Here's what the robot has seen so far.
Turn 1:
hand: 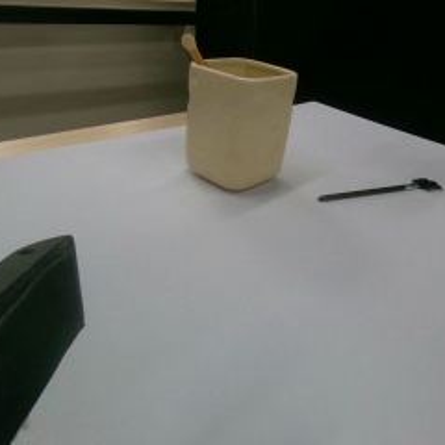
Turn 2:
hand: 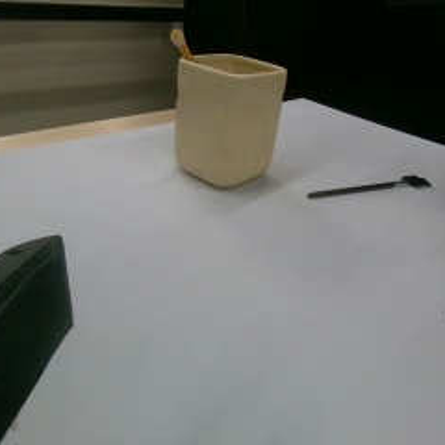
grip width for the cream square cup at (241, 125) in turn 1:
4 inches
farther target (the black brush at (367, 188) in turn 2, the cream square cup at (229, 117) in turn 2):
the black brush
